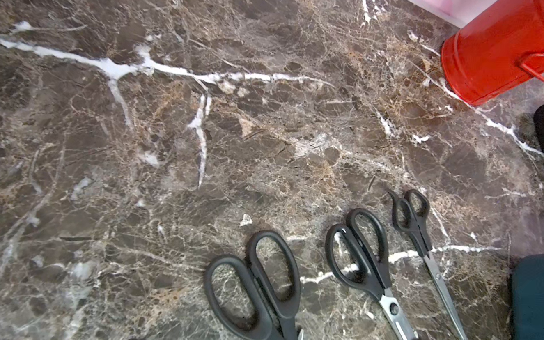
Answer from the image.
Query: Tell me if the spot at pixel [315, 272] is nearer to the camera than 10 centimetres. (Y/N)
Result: N
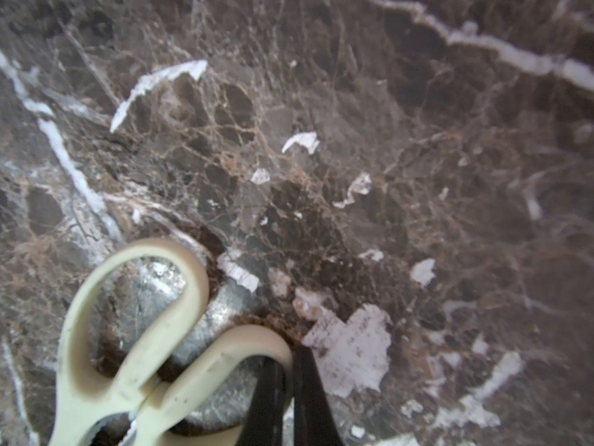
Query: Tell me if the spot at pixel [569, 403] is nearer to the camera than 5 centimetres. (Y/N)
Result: N
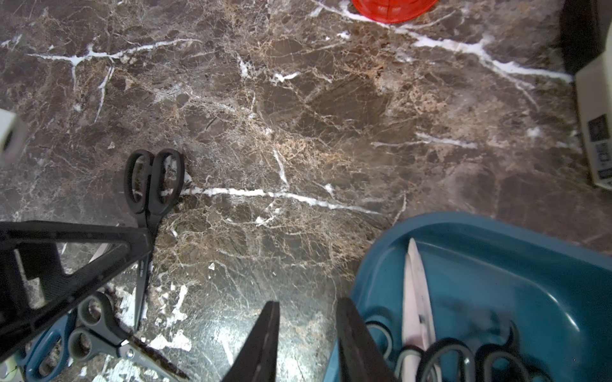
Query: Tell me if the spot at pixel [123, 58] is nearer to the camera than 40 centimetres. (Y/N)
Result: Y
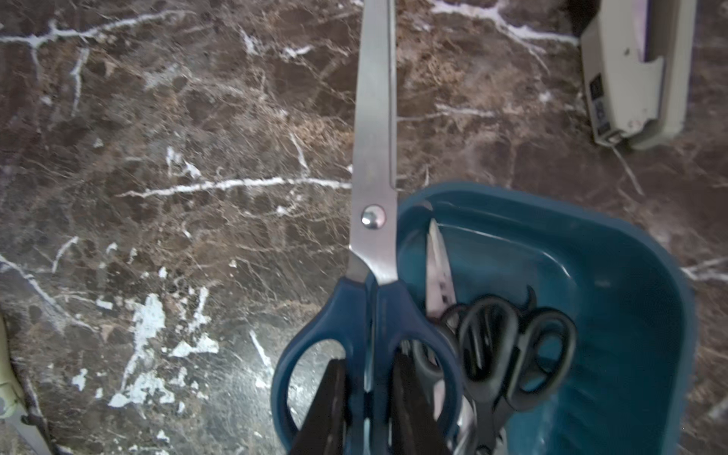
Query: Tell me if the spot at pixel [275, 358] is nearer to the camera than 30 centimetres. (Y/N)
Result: Y
